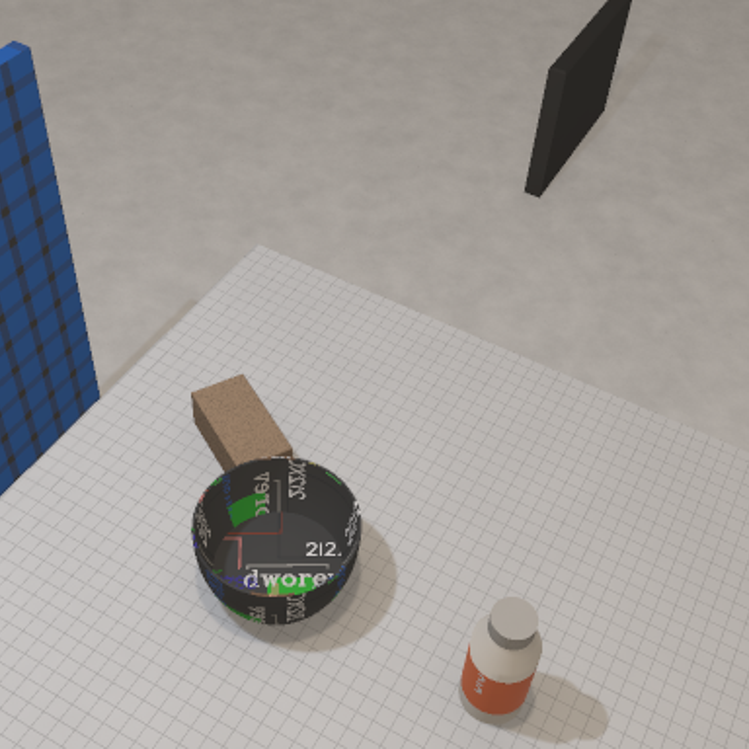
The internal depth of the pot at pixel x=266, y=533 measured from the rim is 0.05 m.
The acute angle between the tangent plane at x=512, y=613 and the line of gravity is 90 degrees.
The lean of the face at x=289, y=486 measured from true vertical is 11 degrees.
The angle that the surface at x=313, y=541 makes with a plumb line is 90 degrees.
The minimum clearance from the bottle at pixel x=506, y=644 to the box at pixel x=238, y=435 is 0.21 m.
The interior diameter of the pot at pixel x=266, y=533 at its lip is 0.11 m.
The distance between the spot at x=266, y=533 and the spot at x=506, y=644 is 0.22 m.
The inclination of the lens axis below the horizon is 47 degrees.
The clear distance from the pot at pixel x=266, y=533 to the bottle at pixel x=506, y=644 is 0.10 m.
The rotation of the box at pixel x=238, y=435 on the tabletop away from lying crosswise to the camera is 60 degrees.
